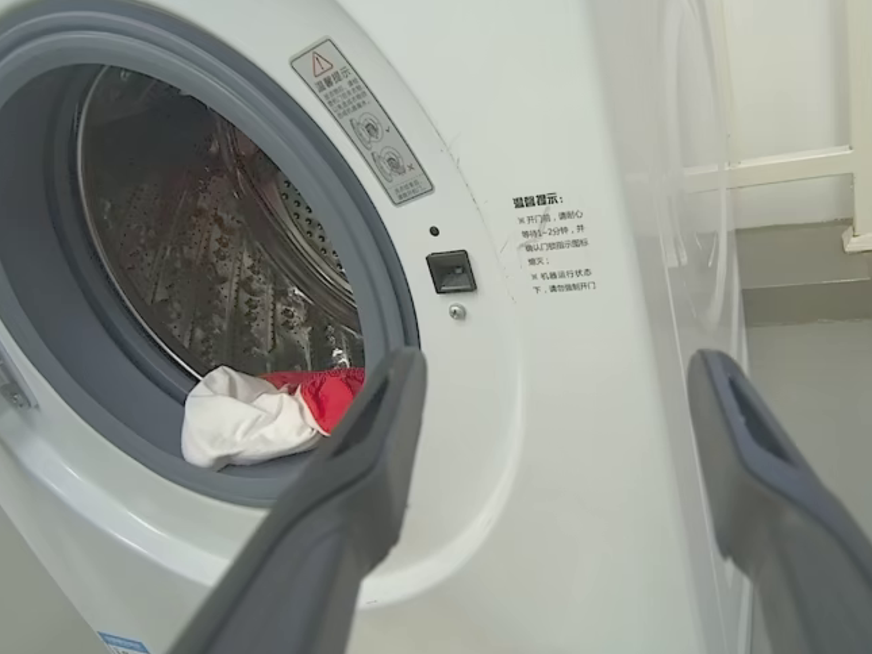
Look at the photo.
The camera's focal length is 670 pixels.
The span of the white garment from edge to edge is 8.7 cm.
